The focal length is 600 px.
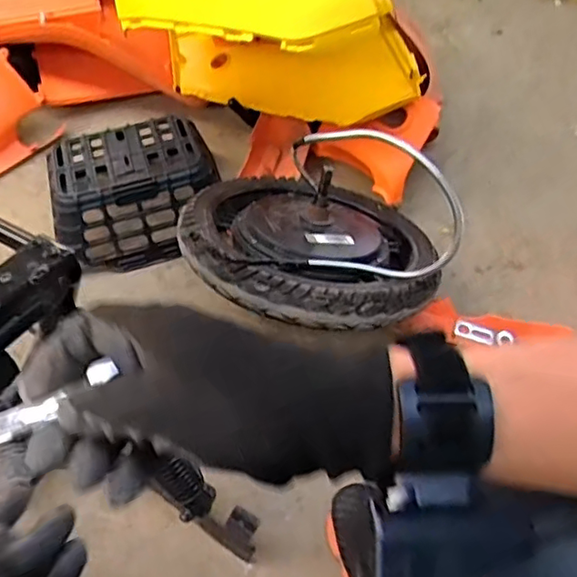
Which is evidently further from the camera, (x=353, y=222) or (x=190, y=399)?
(x=353, y=222)

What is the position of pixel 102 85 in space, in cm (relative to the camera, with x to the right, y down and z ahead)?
(-39.8, -43.4, 127.9)

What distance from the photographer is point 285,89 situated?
3.889ft

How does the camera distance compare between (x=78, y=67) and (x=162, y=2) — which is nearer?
(x=162, y=2)

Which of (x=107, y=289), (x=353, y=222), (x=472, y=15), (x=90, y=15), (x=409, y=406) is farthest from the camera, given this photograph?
(x=472, y=15)

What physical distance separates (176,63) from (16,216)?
0.462m

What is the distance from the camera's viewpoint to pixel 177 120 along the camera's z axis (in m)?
1.094

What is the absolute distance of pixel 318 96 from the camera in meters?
1.149

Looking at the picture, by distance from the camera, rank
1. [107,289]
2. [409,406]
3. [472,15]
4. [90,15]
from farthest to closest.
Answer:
1. [472,15]
2. [90,15]
3. [107,289]
4. [409,406]

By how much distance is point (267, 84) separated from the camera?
1201mm

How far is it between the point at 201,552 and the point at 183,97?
0.851 meters

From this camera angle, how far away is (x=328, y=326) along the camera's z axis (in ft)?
2.427

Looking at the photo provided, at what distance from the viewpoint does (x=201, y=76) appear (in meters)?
1.252

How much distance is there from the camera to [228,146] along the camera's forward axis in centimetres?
127.3

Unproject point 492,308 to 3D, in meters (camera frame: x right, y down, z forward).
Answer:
(0.334, 0.032, 0.980)

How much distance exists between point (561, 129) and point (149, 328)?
4.118ft

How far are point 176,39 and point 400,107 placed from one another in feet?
1.726

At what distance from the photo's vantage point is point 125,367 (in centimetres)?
26.3

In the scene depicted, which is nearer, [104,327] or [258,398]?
[258,398]

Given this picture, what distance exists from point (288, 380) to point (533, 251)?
0.921 m

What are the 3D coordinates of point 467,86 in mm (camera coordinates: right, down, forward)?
(385, -436, 1290)

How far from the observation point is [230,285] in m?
0.755

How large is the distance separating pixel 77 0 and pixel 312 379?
1223 millimetres
